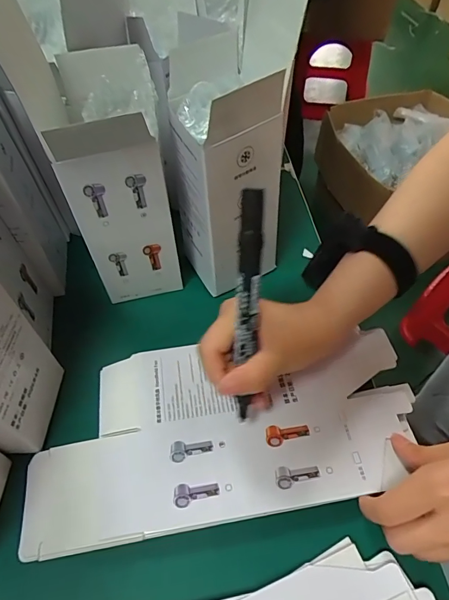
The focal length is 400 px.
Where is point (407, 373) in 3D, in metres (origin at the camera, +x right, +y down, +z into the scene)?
(0.491, 0.196, 1.086)

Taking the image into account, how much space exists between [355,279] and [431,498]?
0.491ft

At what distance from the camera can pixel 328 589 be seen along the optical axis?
241 millimetres

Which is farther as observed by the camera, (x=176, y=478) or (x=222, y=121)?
(x=176, y=478)

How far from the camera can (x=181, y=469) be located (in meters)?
0.288

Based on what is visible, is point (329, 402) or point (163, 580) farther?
point (329, 402)

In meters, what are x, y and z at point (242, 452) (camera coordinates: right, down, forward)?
(0.013, 0.111, 0.294)

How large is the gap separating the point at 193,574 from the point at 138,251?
0.240m

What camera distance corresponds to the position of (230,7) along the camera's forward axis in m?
0.376

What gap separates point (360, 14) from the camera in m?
1.278

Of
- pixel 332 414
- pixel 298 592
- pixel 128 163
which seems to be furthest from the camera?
pixel 332 414

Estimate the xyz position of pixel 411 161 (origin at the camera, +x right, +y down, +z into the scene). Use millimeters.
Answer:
(558, -411, 1204)

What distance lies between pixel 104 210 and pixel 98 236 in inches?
1.03

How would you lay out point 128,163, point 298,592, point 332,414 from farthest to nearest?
point 332,414, point 128,163, point 298,592

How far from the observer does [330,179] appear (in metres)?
1.429

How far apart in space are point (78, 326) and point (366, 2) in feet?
4.649

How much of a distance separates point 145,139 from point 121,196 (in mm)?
50

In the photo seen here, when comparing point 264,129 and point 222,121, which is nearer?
point 222,121

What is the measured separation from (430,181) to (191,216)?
7.54 inches

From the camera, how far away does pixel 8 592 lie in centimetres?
26.1

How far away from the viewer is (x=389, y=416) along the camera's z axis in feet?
1.033

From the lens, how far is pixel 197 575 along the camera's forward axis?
0.263 meters

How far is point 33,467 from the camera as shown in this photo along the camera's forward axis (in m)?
0.300
